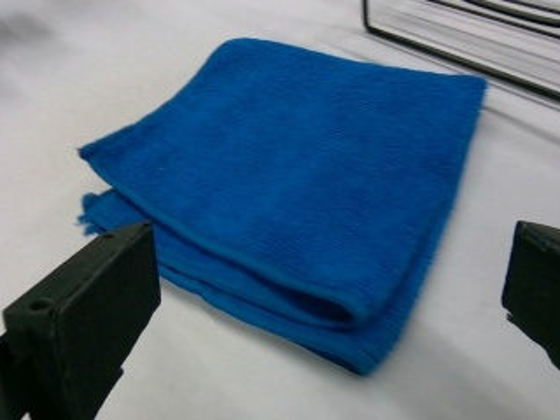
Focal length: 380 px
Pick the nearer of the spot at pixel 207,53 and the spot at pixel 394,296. The spot at pixel 394,296
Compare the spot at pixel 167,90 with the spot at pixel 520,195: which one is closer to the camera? The spot at pixel 520,195
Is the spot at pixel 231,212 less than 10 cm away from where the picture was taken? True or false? False
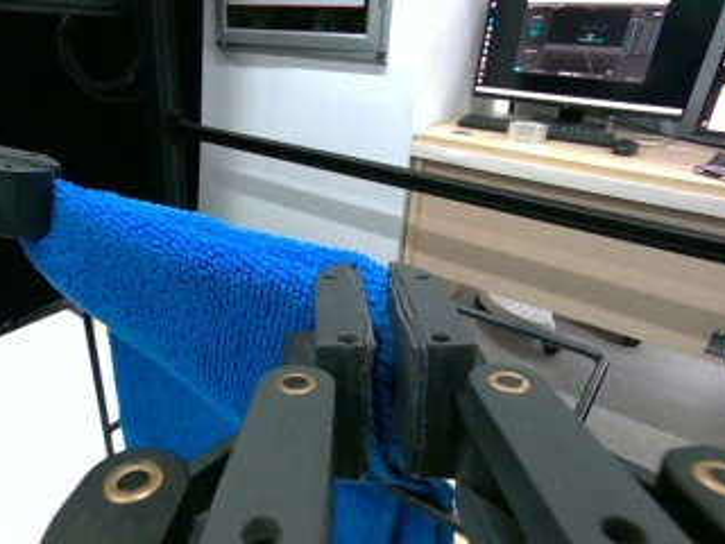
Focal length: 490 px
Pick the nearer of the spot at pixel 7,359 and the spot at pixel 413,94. The spot at pixel 7,359
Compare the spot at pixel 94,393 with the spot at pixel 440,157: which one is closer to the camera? The spot at pixel 94,393
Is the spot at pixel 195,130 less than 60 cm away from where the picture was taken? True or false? False
